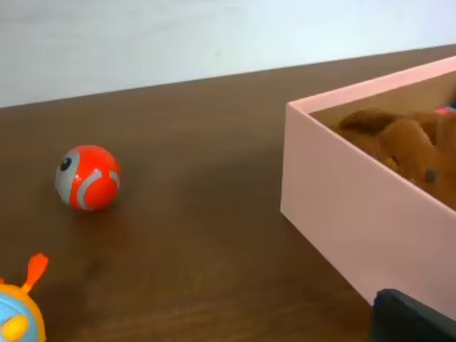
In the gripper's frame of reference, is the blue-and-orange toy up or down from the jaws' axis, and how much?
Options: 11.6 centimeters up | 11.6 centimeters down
11.6 centimeters down
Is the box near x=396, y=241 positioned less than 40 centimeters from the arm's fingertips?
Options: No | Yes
Yes
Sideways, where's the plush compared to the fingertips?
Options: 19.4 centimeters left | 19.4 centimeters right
19.4 centimeters right
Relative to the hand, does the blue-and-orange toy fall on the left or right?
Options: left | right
left
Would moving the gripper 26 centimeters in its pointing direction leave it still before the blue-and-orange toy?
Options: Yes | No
No
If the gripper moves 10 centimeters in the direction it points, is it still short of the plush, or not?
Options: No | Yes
Yes
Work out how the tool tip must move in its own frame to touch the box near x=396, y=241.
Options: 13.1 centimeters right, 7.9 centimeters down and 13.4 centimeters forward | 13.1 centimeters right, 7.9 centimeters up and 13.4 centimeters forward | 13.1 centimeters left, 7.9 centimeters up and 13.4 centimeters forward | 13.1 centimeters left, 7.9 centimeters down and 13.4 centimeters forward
13.1 centimeters right, 7.9 centimeters down and 13.4 centimeters forward
